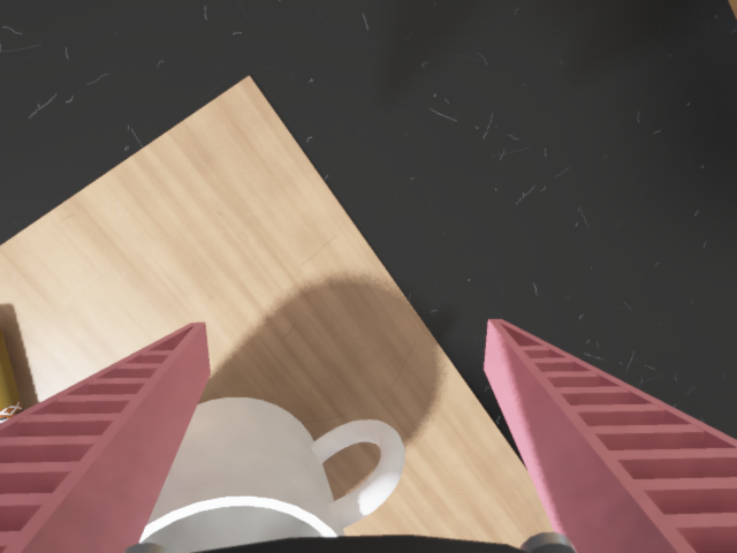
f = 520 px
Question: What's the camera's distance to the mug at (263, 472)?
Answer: 7.3 inches

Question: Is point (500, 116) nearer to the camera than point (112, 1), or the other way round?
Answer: point (112, 1)

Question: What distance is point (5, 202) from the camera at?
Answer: 8.7 inches

